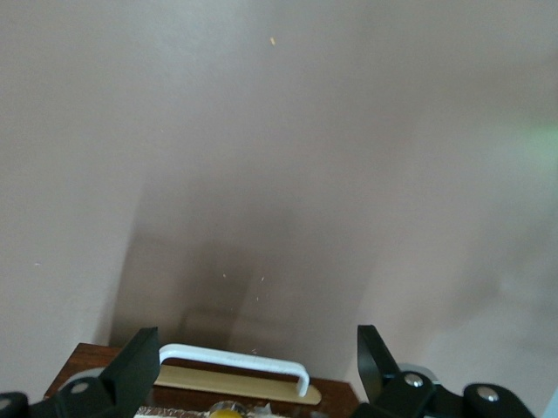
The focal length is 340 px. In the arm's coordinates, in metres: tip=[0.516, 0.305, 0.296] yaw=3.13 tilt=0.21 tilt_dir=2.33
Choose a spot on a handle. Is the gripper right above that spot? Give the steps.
Handle: at (235, 362)
Spot straight below the gripper: (237, 197)
Offset right in the picture: about -0.013 m
Offset up in the picture: about -0.140 m
Picture right, in the arm's axes = (cos(yaw), sin(yaw)) = (cos(3.13), sin(3.13)) = (-1.000, 0.012)
Picture up, in the arm's axes = (-sin(yaw), cos(yaw)) = (-0.012, -1.000)
Move = offset right * picture right + offset up * picture up = -0.013 * (-1.000, 0.012) + (-0.140) * (-0.012, -1.000) = (0.015, 0.140) m
Goal = tip + move = (0.516, 0.305) + (0.015, 0.140) = (0.531, 0.445) m
Distance to move = sqrt(0.015^2 + 0.140^2) = 0.141 m
Lined up (within 0.02 m)? 0.141 >= 0.02, so no
